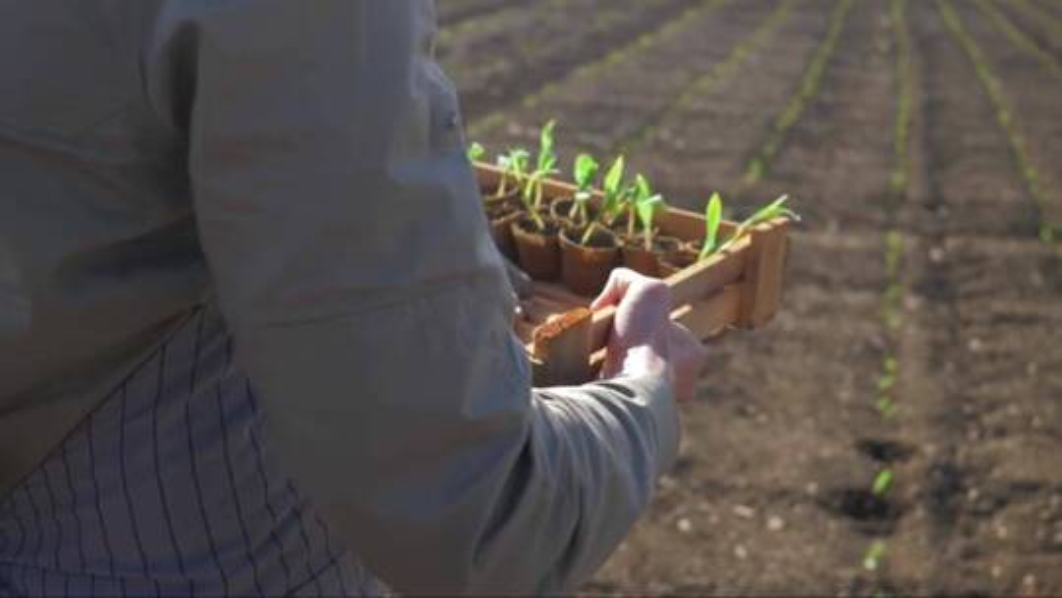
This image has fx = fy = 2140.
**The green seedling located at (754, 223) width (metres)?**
0.03

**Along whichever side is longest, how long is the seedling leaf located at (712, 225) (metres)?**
0.05

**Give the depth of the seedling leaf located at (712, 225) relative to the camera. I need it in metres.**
1.75

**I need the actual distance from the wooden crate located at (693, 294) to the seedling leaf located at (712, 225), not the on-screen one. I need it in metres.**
0.12

